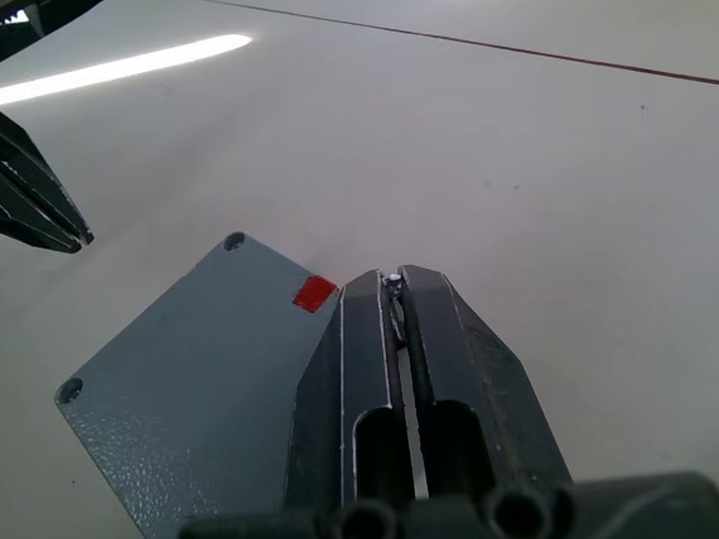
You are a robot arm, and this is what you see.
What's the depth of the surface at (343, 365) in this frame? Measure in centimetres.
It's about 7 centimetres away.

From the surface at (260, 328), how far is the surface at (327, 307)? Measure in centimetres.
The distance is about 2 centimetres.

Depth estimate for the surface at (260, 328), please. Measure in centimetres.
It's 11 centimetres away.

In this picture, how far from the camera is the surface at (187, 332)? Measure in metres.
Somewhere near 0.11 metres.

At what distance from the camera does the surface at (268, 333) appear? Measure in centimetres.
Around 11 centimetres.

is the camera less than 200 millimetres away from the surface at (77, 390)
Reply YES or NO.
YES

